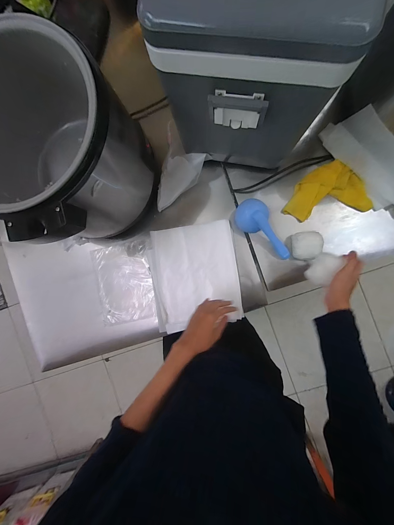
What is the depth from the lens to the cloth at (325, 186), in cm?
60.7
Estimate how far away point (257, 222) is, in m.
0.58
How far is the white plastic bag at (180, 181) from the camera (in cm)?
63.6
